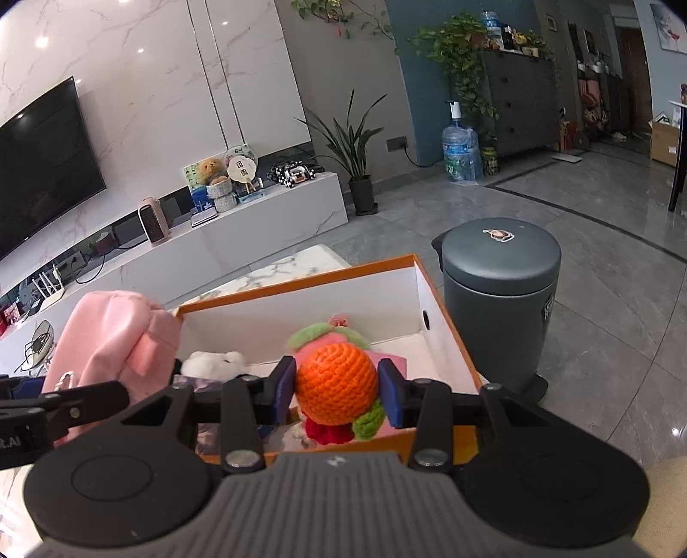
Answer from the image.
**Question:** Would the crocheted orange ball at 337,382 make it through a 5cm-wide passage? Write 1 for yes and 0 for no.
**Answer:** 1

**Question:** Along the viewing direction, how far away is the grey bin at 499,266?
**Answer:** The depth is 50.4cm.

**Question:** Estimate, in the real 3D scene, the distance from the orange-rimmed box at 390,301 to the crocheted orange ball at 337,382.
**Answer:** Looks like 26.7cm.

